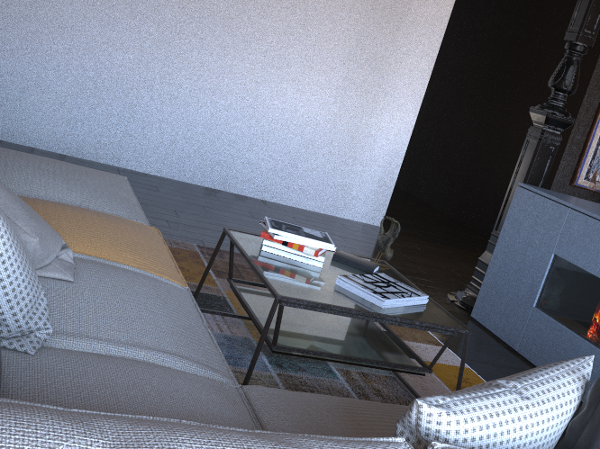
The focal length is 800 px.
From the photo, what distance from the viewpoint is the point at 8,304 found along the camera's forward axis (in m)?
1.64

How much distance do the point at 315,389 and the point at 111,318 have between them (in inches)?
47.4

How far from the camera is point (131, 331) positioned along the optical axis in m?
1.92

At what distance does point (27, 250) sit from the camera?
193 centimetres

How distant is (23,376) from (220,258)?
2740 mm

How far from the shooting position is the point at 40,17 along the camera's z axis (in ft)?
17.9

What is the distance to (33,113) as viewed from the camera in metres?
5.62

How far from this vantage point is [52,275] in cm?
206

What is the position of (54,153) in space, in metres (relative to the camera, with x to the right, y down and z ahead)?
(-1.76, -0.51, 5.70)

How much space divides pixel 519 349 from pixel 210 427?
3.41 m

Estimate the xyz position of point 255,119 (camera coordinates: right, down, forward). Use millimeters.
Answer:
(-343, -810, 6132)

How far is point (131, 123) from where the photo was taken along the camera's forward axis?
19.2 ft

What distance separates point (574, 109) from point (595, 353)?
3.89 meters

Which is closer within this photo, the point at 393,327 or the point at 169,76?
the point at 393,327

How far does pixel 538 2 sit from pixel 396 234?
17.9ft

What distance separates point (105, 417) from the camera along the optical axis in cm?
102

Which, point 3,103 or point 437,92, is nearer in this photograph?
point 3,103

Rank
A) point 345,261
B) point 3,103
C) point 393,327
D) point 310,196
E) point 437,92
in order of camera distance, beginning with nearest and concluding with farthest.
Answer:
point 345,261 < point 393,327 < point 3,103 < point 310,196 < point 437,92

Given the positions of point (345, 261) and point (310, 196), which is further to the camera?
point (310, 196)

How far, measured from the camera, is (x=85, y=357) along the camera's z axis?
1.72 metres

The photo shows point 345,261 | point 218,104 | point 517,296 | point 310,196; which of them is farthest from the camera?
point 310,196

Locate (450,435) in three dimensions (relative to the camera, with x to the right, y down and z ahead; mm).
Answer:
(240, 337, 1282)

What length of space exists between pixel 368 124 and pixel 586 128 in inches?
82.7
